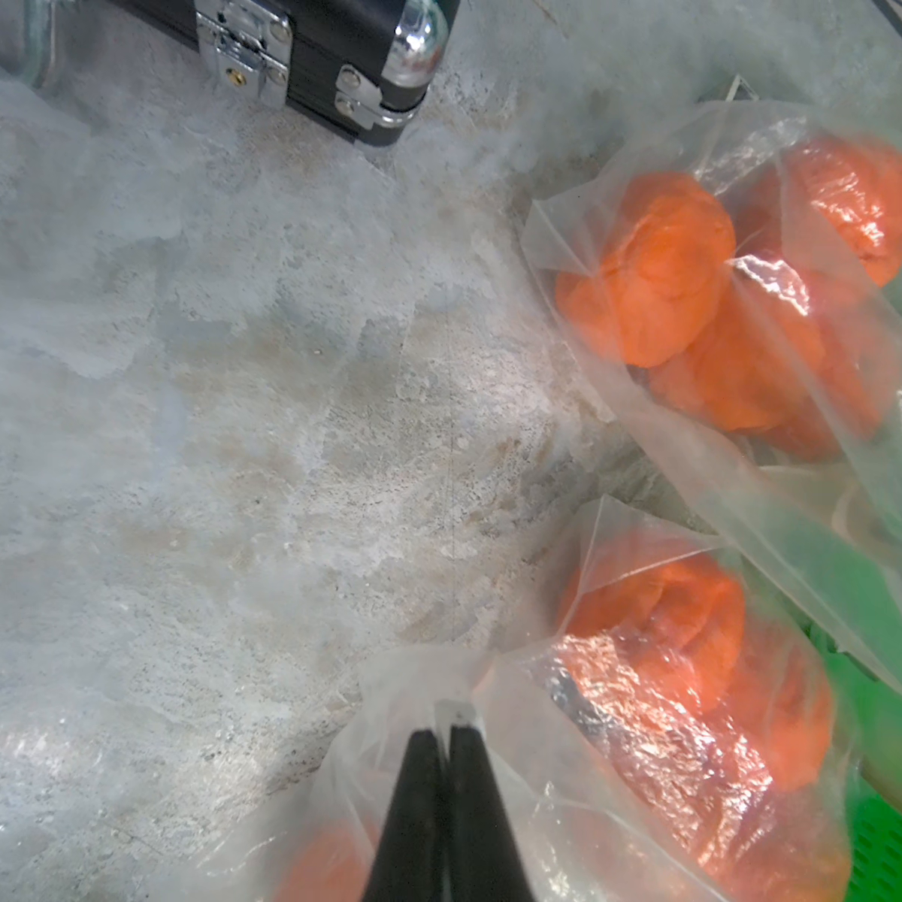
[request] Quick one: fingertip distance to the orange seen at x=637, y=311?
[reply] 151 mm
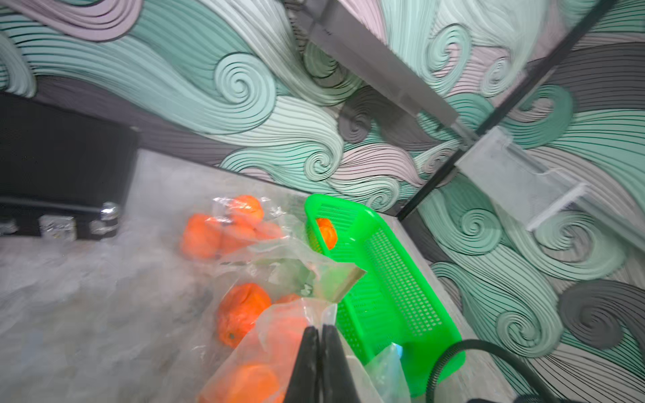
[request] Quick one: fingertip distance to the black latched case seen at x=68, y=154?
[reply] 416 mm
